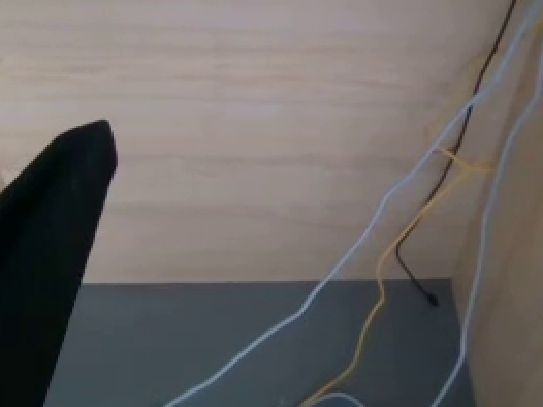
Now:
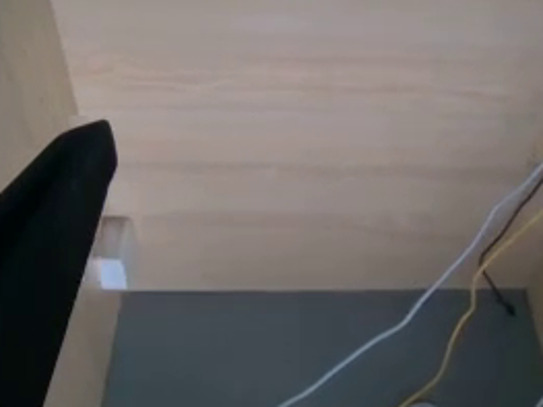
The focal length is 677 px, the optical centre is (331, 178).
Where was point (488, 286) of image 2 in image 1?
[406, 276]
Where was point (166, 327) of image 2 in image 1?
[84, 317]
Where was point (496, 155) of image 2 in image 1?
[399, 144]
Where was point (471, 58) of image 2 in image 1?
[358, 46]
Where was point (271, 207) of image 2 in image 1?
[180, 197]
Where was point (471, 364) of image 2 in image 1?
[387, 354]
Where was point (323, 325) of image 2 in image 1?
[241, 315]
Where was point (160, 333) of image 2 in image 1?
[78, 323]
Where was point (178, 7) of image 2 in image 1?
out of view
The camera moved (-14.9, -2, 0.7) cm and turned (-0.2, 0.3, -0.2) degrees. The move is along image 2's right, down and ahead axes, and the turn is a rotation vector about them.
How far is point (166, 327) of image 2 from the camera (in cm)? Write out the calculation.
In image 1: (84, 317)
Lens distortion: small
Without the rotation = (84, 317) rotated by (0.2, -0.3, 0.2) degrees = (80, 314)
Shift in x = 80 − 166 = -86 px
Pixels from centre = 80 − 331 = -251 px
Depth = (focal length × move right − pixels from centre × move ahead) ÷ shift = (677 × (-14.9) − (-251) × 0.7) ÷ (-86) = (-10087.3 − (-175.7)) ÷ (-86) = -9911.6 ÷ (-86) = 115.3 cm
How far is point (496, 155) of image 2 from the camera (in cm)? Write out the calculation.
In image 1: (399, 144)
Lens distortion: small
Without the rotation = (399, 144) rotated by (0.2, -0.3, 0.2) degrees = (396, 142)
Shift in x = 396 − 496 = -100 px
Pixels from centre = 396 − 331 = 65 px
Depth = (focal length × move right − pixels from centre × move ahead) ÷ shift = (677 × (-14.9) − 65 × 0.7) ÷ (-100) = (-10087.3 − 45.5) ÷ (-100) = -10132.8 ÷ (-100) = 101.3 cm
